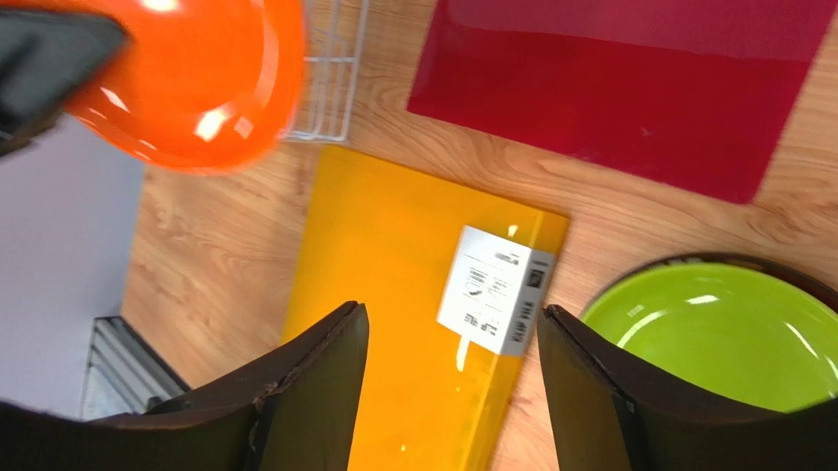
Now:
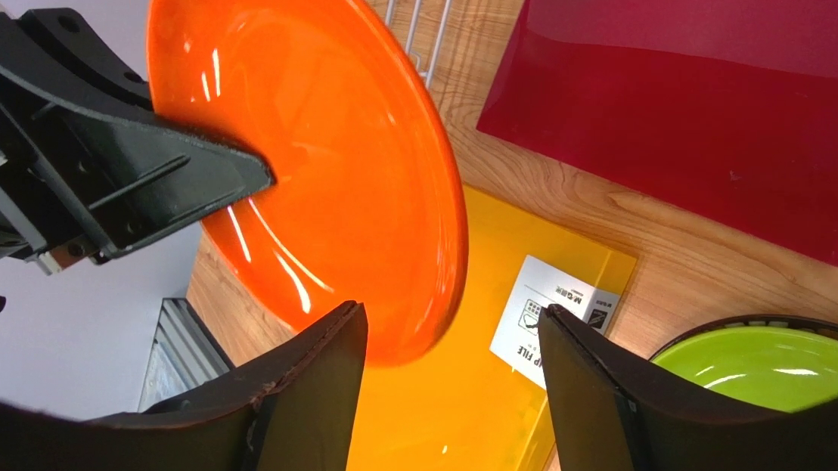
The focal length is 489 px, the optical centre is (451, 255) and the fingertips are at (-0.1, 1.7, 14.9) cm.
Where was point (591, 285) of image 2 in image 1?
[528, 247]
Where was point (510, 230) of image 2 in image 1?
[446, 204]
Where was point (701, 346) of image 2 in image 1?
[629, 290]
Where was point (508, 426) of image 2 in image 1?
[461, 394]
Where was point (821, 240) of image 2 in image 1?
[724, 182]
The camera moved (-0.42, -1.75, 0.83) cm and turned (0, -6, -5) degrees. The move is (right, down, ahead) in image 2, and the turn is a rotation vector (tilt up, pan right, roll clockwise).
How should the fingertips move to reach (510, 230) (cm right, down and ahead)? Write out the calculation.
Same point in image 1: (446, 204)
Lens distortion: small
Without the rotation = (446, 204) rotated by (0, 6, 5) degrees = (502, 206)
Disparity in y = 206 - 230 = -24 px
Pixels from centre = 206 - 255 = -49 px
Depth = (focal length * move down - pixels from centre * move ahead) / disparity = (489 * (-1.75) - (-49) * 0.83) / (-24) = (-855.75 - (-40.67)) / (-24) = -815.08 / (-24) = 34.0 cm
Right of the camera = (x - centre x) * depth / focal length = (510 - 451) * 34.0 / 489 = 4.1 cm
Down from the camera = (y - centre y) * depth / focal length = (230 - 255) * 34.0 / 489 = -1.7 cm
From the fingertips = (right, down, depth) - fingertips = (4.1, -1.7, 34.0) - (-0.1, 1.7, 14.9) = (4.2, -3.4, 19.1) cm
Would closing now pinch that exact spot? no
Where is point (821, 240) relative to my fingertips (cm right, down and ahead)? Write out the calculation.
Same point in image 1: (724, 182)
Lens distortion: small
Without the rotation = (724, 182) rotated by (0, 6, 5) degrees = (801, 205)
Disparity in y = 205 - 240 = -35 px
Pixels from centre = 205 - 255 = -50 px
Depth = (focal length * move down - pixels from centre * move ahead) / disparity = (489 * (-1.75) - (-50) * 0.83) / (-35) = (-855.75 - (-41.5)) / (-35) = -814.25 / (-35) = 23.3 cm
Right of the camera: about 17.9 cm
Down from the camera: about -0.8 cm
From the fingertips = (right, down, depth) - fingertips = (17.9, -0.8, 23.3) - (-0.1, 1.7, 14.9) = (18.0, -2.5, 8.4) cm
Would closing now pinch that exact spot? no
